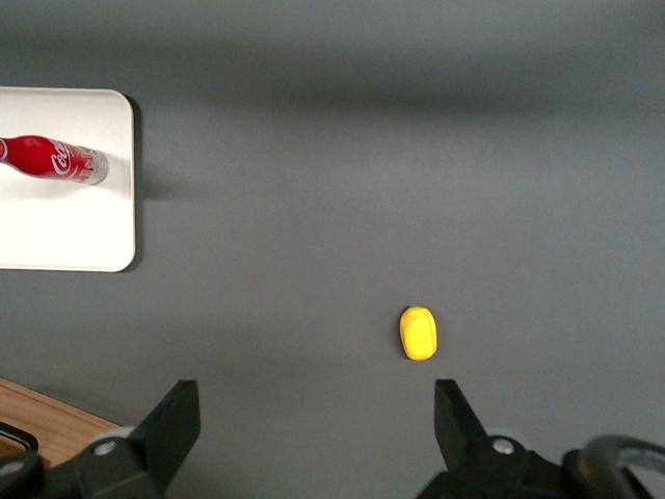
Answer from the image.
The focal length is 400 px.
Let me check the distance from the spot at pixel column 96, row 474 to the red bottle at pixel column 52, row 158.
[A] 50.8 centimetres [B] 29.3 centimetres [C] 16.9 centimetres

A

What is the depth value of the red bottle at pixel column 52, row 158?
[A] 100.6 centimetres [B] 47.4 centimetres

B

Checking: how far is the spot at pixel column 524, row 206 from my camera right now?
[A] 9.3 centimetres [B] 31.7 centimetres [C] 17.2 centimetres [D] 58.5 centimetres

D

